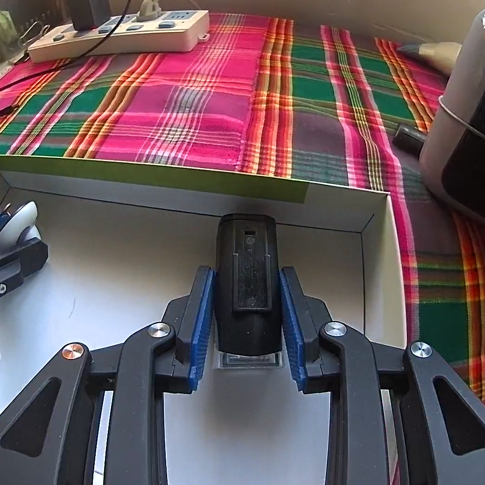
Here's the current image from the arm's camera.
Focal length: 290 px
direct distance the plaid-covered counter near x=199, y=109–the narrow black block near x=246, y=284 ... 14.4 cm.
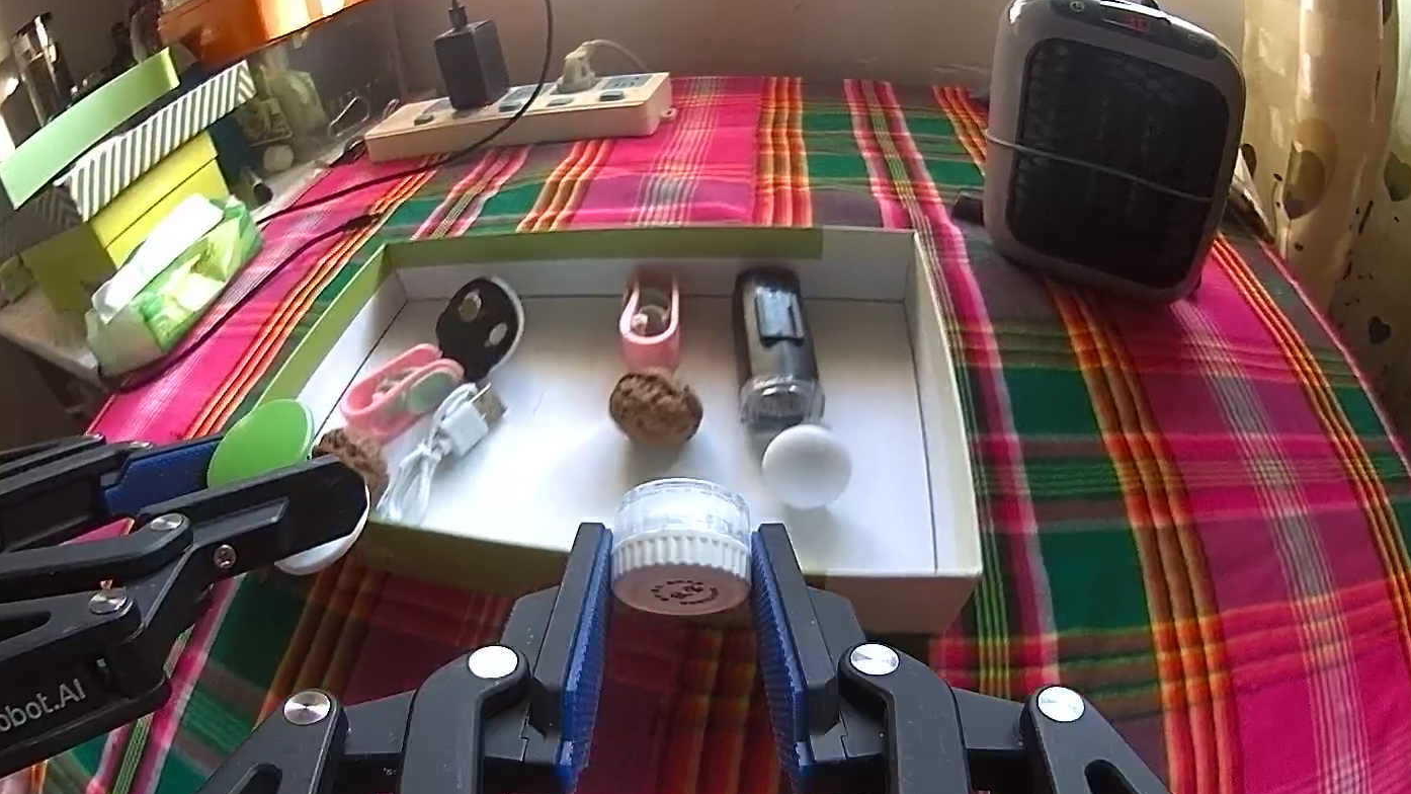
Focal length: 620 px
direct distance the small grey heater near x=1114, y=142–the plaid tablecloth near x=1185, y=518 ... 14.9 cm.
